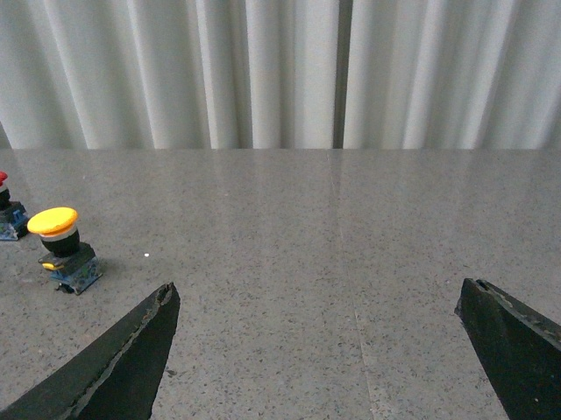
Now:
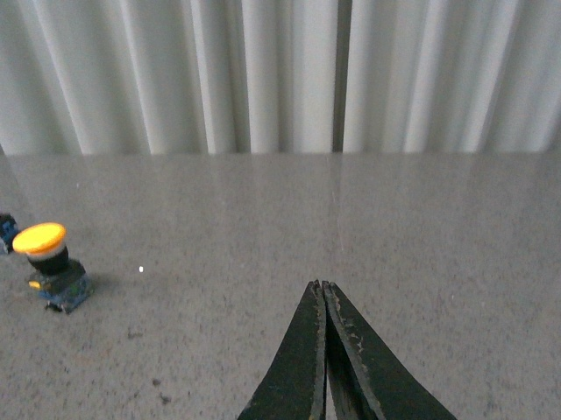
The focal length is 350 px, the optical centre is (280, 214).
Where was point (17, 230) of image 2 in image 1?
[27, 218]
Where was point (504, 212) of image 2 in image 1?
[500, 204]
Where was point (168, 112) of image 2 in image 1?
[172, 108]
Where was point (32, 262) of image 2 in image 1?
[46, 242]
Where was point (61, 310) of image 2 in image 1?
[73, 290]
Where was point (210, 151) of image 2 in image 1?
[213, 147]
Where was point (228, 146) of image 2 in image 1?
[230, 142]
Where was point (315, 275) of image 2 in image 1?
[315, 261]
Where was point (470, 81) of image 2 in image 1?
[468, 79]
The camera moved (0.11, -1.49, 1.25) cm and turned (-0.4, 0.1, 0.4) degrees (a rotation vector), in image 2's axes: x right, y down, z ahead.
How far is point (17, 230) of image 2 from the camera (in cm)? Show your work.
Same point in image 1: (27, 218)
Lens distortion: small
Corrected for the turn = (27, 218) rotated by (0.4, -0.1, -0.4) degrees = (26, 217)
Parallax in y = 217 - 230 = -13 px
Pixels from centre = 217 - 214 = 3 px
Depth = (focal length * move down - pixels from centre * move ahead) / parallax = (350 * (-1.49) - 3 * 1.25) / (-13) = (-521.5 - 3.75) / (-13) = -525.25 / (-13) = 40.4 cm
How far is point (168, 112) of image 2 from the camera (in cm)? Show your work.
Same point in image 1: (172, 108)
Lens distortion: small
Corrected for the turn = (172, 108) rotated by (0.4, -0.1, -0.4) degrees = (170, 106)
Parallax in y = 106 - 112 = -6 px, too small to triangulate
Estimated depth: about 66.4 cm
